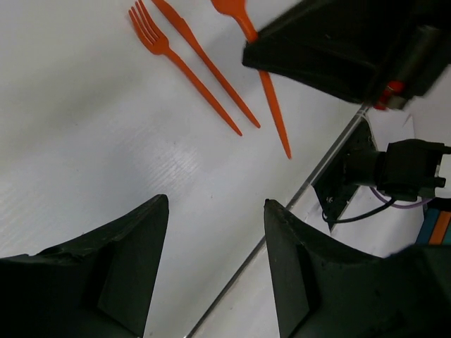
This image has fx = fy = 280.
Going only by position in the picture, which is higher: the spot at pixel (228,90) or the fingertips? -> The spot at pixel (228,90)
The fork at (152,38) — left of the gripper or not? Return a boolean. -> True
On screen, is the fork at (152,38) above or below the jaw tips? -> Above
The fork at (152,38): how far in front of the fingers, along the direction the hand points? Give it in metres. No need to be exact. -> ~0.18 m
